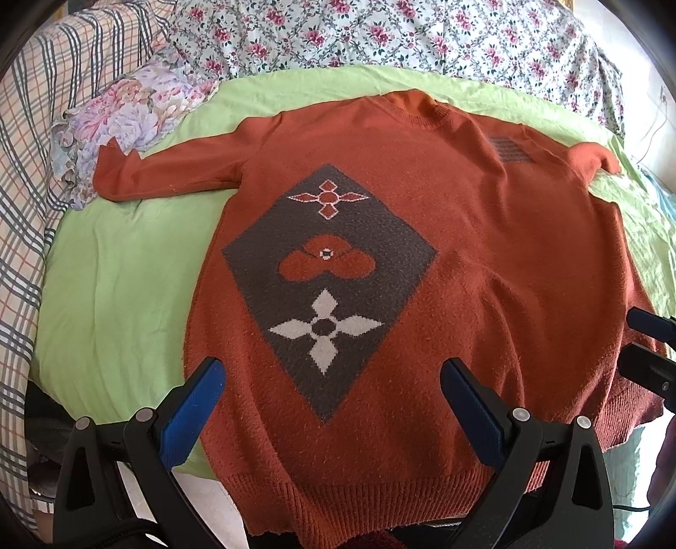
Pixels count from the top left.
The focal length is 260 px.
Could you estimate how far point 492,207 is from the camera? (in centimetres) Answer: around 23.7 centimetres
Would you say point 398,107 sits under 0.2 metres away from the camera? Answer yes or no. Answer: no
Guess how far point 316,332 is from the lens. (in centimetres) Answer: around 16.8 centimetres
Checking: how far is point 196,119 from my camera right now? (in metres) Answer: around 0.426 metres
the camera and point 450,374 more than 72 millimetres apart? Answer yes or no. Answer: yes
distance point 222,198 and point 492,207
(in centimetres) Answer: around 30.1 centimetres
